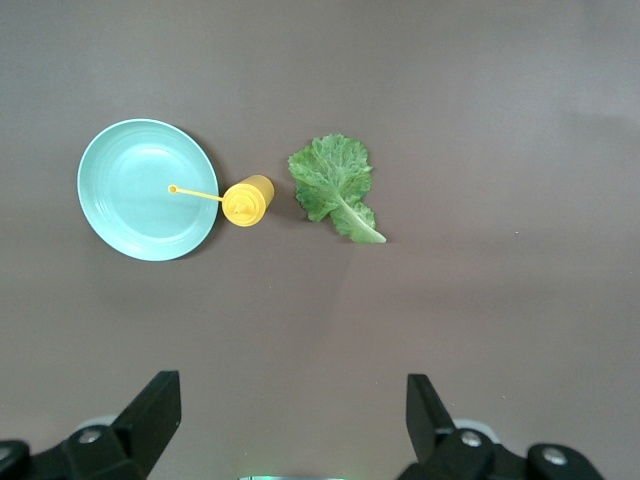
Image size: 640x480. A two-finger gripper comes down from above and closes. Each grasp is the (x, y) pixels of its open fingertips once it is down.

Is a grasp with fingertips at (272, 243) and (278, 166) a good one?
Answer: No

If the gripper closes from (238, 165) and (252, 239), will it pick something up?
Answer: Yes

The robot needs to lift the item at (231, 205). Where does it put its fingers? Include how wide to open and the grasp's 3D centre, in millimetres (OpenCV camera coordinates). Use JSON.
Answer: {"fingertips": [[228, 178], [263, 227]], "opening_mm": 68, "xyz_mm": [-87, -43, 441]}

